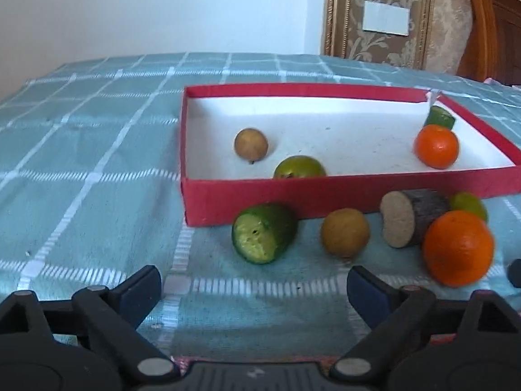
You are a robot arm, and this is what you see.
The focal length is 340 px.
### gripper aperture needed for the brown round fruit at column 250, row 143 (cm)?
2.7

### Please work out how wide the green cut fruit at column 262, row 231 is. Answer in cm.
3.7

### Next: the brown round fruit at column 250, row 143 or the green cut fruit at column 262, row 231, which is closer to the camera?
green cut fruit

